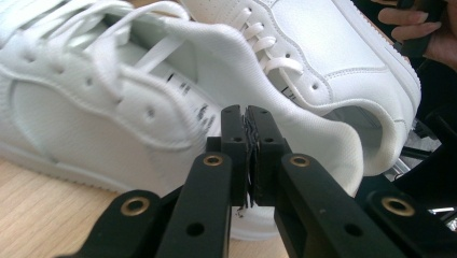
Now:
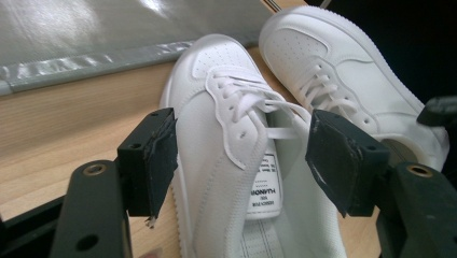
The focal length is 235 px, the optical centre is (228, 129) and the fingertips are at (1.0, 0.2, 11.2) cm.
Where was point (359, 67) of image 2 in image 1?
[304, 5]
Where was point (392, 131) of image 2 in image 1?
[350, 97]
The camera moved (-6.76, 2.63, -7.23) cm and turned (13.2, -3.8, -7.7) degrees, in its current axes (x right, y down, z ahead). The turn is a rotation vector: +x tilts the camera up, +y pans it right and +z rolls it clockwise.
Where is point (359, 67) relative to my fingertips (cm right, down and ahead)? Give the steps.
Match in image 1: (304, 5)
Lens distortion: small
With the camera's turn undone = (304, 5) rotated by (-13.2, 3.8, 7.7) degrees = (326, 77)
Shift in x = 326 − 359 = -33 px
Pixels from centre = 326 − 228 = 98 px
Depth = (focal length × move right − pixels from centre × move ahead) / shift = (235 × (-6.76) − 98 × (-7.23)) / (-33) = (-1588.6 − (-708.54)) / (-33) = -880.06 / (-33) = 26.7 cm
Right of the camera = (x − centre x) × depth / focal length = (359 − 228) × 26.7 / 235 = 14.9 cm
Down from the camera = (y − centre y) × depth / focal length = (67 − 129) × 26.7 / 235 = -7.0 cm
Offset = (right, down, depth) − fingertips = (14.9, -7.0, 26.7) − (1.0, 0.2, 11.2) = (13.9, -7.2, 15.5) cm
Between the fingers? no
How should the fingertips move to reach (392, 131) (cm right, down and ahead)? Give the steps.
Match in image 1: (350, 97)
Lens distortion: small
With the camera's turn undone = (350, 97) rotated by (-13.2, 3.8, 7.7) degrees = (371, 170)
Shift in y = 170 − 131 = 39 px
Pixels from centre = 170 − 129 = 41 px
Depth = (focal length × move down − pixels from centre × move ahead) / shift = (235 × 2.63 − 41 × (-7.23)) / 39 = (618.05 − (-296.43)) / 39 = 914.48 / 39 = 23.4 cm
Right of the camera ≈ 16.6 cm
Down from the camera ≈ 0.2 cm
Offset = (right, down, depth) − fingertips = (16.6, 0.2, 23.4) − (1.0, 0.2, 11.2) = (15.6, 0.0, 12.2) cm
Between the fingers? no
